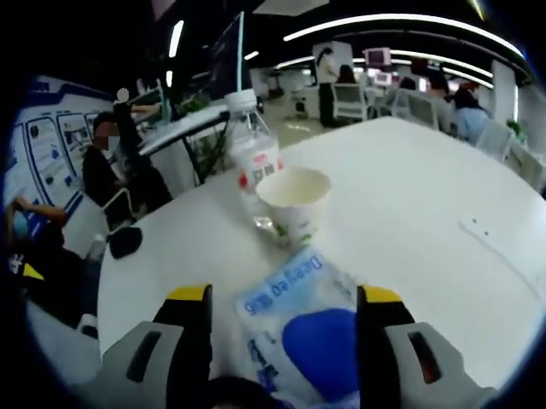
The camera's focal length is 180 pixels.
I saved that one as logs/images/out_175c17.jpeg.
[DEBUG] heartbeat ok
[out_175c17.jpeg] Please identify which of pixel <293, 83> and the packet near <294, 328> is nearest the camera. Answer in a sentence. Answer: The nearer to the camera, of pixel <293, 83> and the packet near <294, 328>, is the packet near <294, 328>.
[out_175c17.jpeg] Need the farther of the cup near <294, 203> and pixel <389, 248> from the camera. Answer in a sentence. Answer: Ranking the cup near <294, 203> and pixel <389, 248> by depth, the farther comes out as pixel <389, 248>.
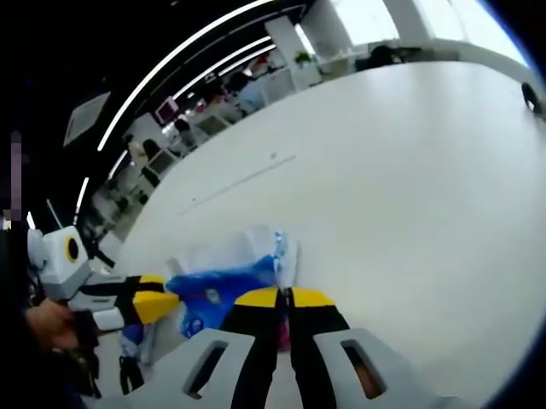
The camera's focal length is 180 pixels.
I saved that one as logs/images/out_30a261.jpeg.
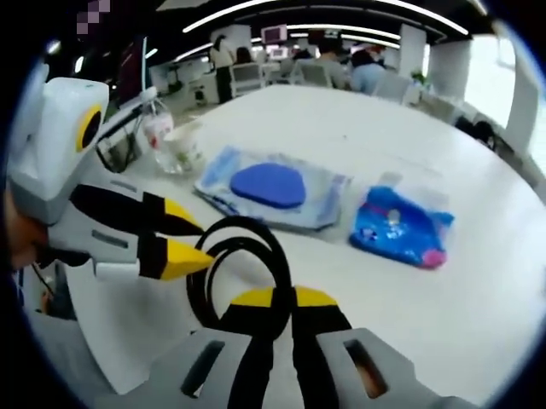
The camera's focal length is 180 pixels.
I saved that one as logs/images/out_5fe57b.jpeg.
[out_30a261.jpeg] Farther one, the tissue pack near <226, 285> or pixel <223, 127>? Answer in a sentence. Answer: Given the tissue pack near <226, 285> and pixel <223, 127>, the farther one from the lens is pixel <223, 127>.
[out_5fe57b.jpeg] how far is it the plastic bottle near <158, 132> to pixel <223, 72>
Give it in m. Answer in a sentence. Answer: From the plastic bottle near <158, 132> to pixel <223, 72> it is 3.128 metres.
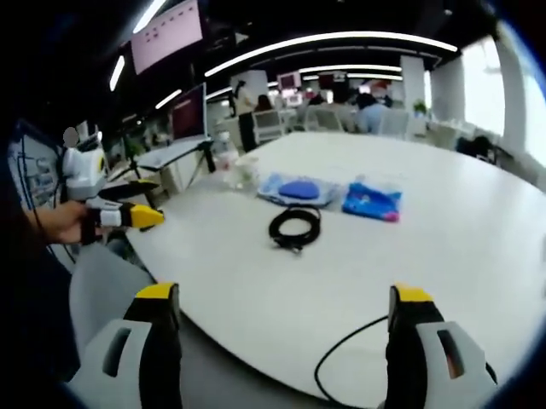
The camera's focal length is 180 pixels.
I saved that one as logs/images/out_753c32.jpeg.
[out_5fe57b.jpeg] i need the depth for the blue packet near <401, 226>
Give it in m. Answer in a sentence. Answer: The blue packet near <401, 226> has a depth from the camera of 0.181 metres.
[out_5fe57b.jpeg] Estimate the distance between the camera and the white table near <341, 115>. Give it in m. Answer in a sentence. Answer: Along the camera's viewing axis, the white table near <341, 115> is 0.457 metres out.
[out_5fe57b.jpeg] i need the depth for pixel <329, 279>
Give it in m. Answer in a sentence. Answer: Looking through the camera, pixel <329, 279> is about 0.165 metres away.
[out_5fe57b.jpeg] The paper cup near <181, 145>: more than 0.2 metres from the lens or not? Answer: Yes
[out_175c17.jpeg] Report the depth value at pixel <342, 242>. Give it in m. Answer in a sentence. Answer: The distance from the camera to pixel <342, 242> is 0.210 metres.
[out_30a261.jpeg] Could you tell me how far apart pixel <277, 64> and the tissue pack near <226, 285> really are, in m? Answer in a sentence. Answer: Pixel <277, 64> and the tissue pack near <226, 285> are 5.729 metres apart.
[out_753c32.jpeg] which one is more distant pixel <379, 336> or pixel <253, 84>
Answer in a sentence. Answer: For pixel <379, 336> versus pixel <253, 84>, the deeper object is pixel <253, 84>.
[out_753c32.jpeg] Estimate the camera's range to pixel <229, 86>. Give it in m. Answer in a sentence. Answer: The scene depth at pixel <229, 86> is 4.587 metres.
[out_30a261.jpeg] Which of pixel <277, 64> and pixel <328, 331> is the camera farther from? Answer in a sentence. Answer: Measured from the camera, the farther of pixel <277, 64> and pixel <328, 331> is pixel <277, 64>.
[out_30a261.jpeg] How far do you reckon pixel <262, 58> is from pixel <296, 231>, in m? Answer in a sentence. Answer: The estimated distance from pixel <296, 231> to pixel <262, 58> is 5.926 metres.
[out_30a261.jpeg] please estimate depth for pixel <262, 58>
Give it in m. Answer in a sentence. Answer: Pixel <262, 58> is at a depth of 4.011 metres.
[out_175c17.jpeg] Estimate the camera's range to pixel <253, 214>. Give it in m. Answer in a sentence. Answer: Pixel <253, 214> appears at a camera distance of 0.251 metres.
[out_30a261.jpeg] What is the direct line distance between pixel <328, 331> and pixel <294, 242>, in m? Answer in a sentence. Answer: The distance separating pixel <328, 331> and pixel <294, 242> is roughly 0.113 metres.
